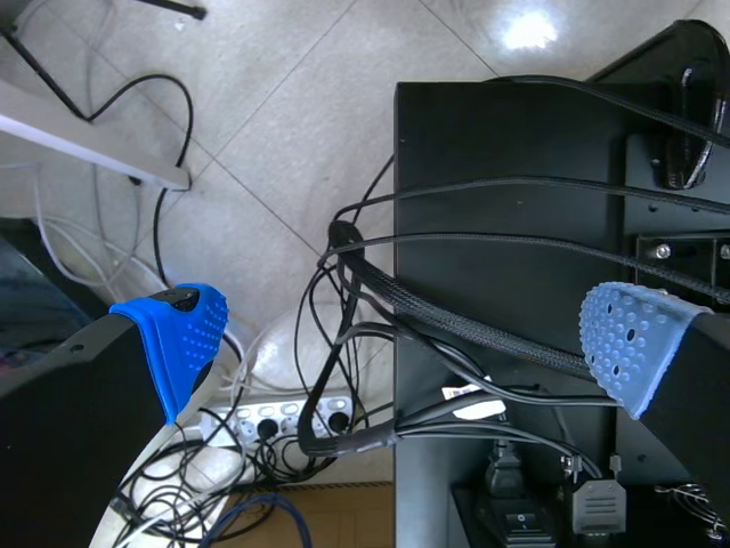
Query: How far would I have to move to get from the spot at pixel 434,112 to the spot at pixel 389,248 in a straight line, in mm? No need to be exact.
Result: Straight line: 465 millimetres.
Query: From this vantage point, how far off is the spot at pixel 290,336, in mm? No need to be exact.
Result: Maybe 833 millimetres.
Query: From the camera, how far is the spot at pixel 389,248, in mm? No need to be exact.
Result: Close to 777 millimetres.
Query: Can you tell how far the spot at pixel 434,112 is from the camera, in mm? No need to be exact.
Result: Depth: 316 millimetres.
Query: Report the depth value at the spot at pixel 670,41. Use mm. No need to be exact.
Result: The camera is 318 millimetres from the spot at pixel 670,41.
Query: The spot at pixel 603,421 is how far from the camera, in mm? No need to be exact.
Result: I'd estimate 336 millimetres.
